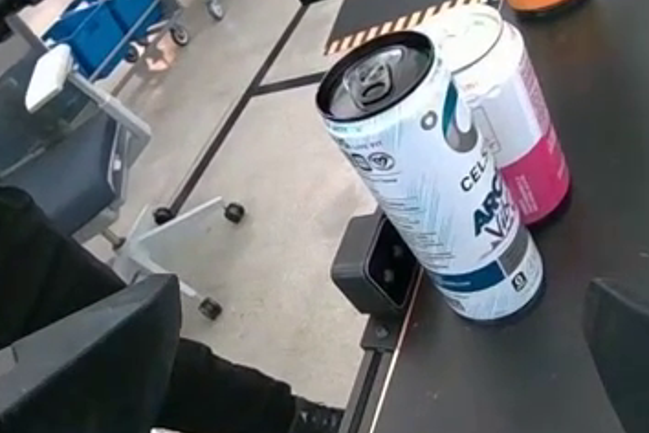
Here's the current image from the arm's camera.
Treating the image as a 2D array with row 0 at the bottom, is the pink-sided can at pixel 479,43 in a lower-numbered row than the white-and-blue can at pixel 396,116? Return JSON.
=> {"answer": "no"}
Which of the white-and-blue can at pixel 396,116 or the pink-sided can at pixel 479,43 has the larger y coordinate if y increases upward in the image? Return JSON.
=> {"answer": "the pink-sided can"}
